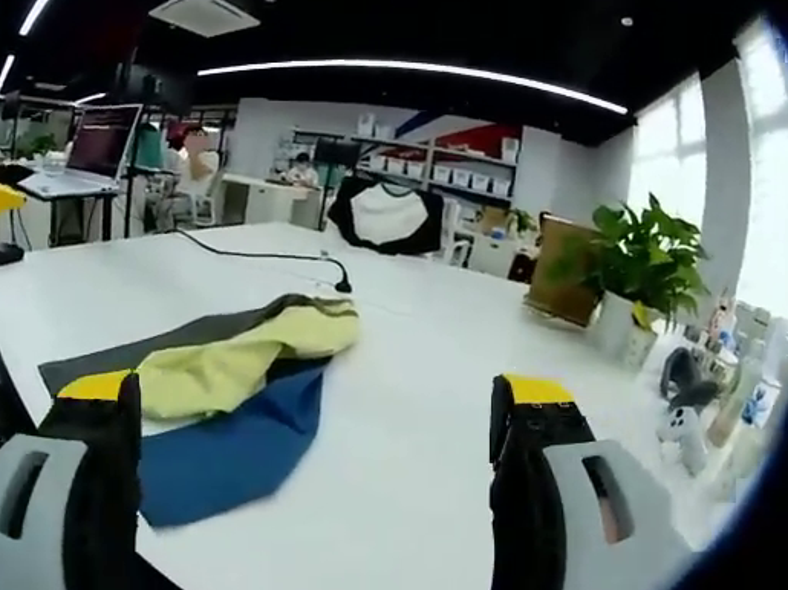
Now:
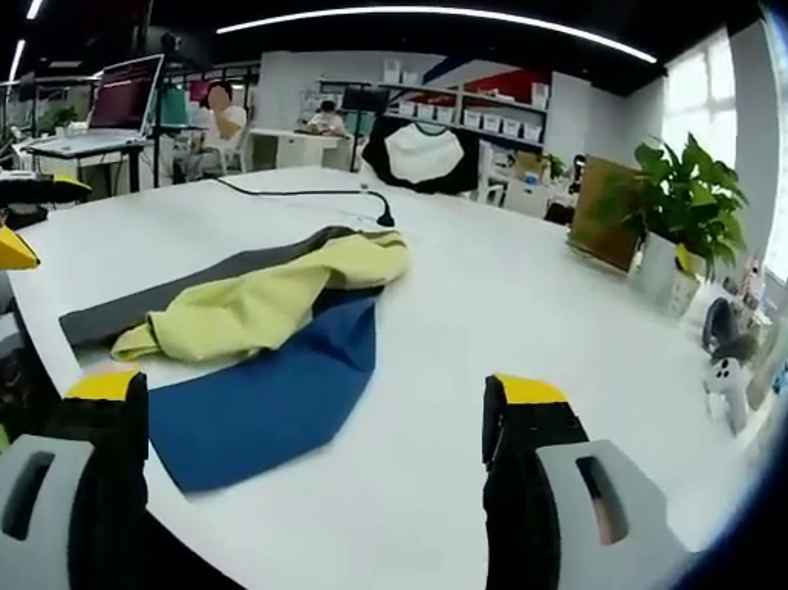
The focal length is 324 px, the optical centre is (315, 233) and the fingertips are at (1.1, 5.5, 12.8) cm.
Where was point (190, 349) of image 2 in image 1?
[155, 407]
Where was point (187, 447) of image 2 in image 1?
[155, 489]
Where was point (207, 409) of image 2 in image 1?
[171, 460]
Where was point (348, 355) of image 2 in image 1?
[294, 420]
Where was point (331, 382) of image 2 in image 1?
[277, 444]
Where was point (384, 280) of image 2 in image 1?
[332, 351]
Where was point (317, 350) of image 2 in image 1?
[267, 415]
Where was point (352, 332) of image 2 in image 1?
[299, 400]
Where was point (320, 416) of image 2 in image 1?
[267, 472]
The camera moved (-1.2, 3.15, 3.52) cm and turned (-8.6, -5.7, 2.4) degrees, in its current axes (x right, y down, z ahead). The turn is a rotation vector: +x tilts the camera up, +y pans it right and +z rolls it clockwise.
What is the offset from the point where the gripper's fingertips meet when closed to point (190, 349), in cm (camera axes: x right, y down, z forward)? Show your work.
Match in image 1: (155, 407)
Lens distortion: too large to triangulate
Depth: about 22.1 cm
Right of the camera: about -9.5 cm
Down from the camera: about 8.8 cm
Offset = (right, down, depth) - fingertips = (-9.5, 8.8, 22.1) - (1.1, 5.5, 12.8) = (-10.6, 3.3, 9.3) cm
Is that point where the fingertips would close? no
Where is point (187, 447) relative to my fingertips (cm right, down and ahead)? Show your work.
Match in image 1: (155, 489)
Lens distortion: too large to triangulate
Depth: about 15.3 cm
Right of the camera: about -7.8 cm
Down from the camera: about 13.0 cm
Offset = (right, down, depth) - fingertips = (-7.8, 13.0, 15.3) - (1.1, 5.5, 12.8) = (-8.9, 7.5, 2.5) cm
Is that point where the fingertips would close? no
